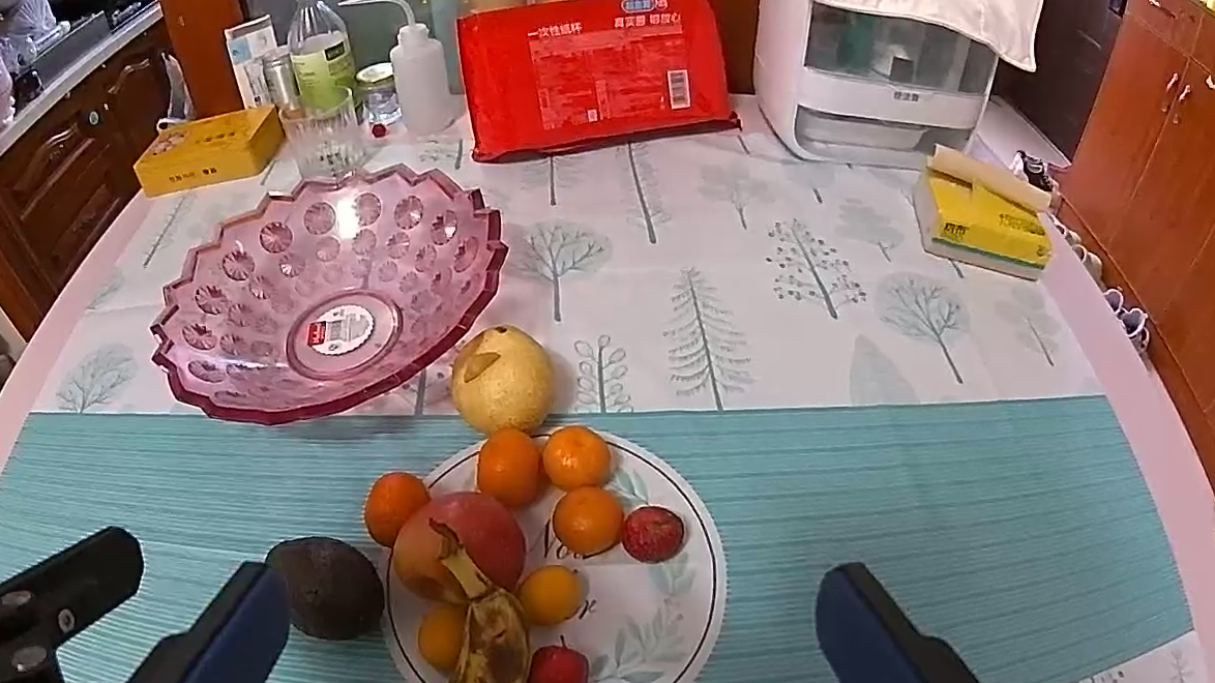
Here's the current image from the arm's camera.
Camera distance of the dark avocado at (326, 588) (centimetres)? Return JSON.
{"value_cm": 30.6}
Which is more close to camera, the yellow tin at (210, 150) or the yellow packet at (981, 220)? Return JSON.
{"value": "yellow packet"}
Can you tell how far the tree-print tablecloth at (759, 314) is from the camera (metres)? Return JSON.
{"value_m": 0.484}
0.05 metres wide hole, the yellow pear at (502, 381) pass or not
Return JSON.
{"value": false}
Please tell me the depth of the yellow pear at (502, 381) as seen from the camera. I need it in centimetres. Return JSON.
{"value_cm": 38.2}
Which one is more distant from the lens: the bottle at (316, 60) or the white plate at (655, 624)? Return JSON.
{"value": "bottle"}
